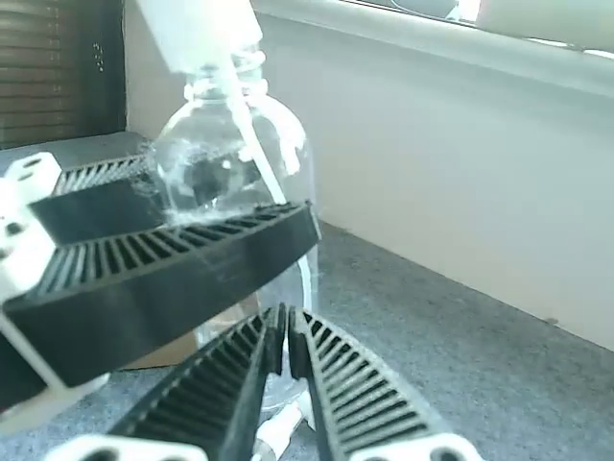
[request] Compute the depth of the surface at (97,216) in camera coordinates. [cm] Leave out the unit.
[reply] 12.9
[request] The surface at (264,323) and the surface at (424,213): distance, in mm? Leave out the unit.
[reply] 424
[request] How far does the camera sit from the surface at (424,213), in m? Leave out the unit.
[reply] 0.516
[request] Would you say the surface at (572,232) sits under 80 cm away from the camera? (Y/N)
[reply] Y
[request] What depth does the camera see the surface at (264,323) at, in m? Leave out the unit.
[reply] 0.119
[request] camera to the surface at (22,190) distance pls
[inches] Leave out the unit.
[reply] 4.6
